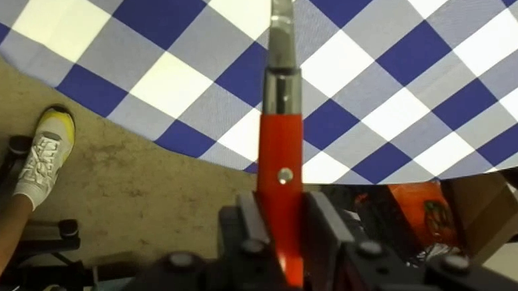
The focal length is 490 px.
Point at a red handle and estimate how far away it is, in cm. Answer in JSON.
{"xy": [280, 141], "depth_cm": 15.9}
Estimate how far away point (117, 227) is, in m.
1.65
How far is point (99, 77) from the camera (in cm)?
32.7
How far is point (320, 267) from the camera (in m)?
0.14
